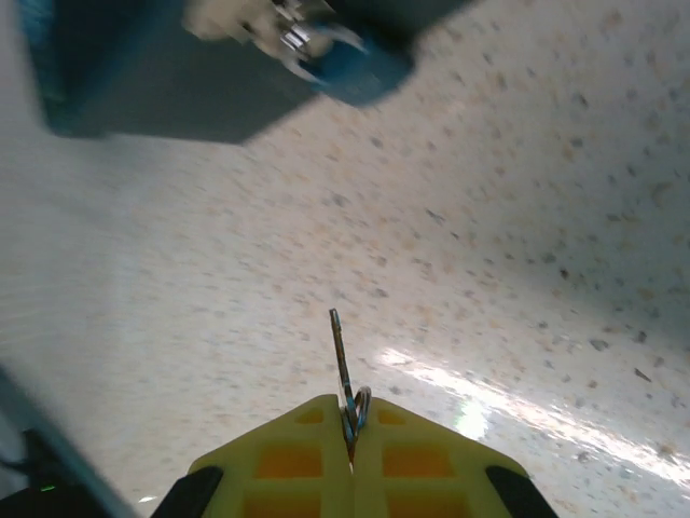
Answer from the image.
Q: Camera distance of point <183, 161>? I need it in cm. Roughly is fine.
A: 22
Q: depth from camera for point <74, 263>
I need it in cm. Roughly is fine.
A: 32
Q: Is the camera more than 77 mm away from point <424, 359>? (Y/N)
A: Y
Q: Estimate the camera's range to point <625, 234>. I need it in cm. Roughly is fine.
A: 11
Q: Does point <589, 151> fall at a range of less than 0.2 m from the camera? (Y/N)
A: Y
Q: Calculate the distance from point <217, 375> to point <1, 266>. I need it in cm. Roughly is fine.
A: 37
